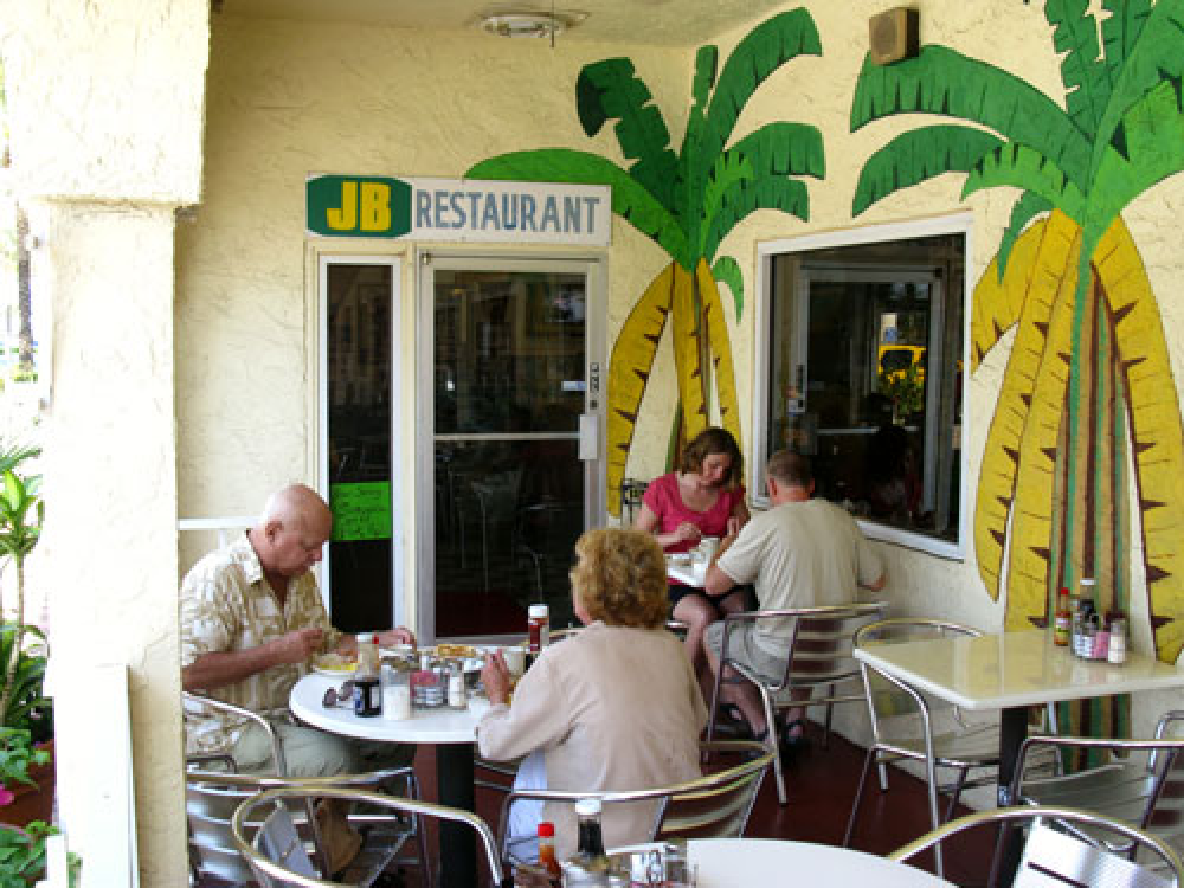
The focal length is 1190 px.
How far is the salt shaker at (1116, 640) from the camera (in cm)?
360.0
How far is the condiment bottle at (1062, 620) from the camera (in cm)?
385.4
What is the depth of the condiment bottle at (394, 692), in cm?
310.7
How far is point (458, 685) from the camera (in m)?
3.227
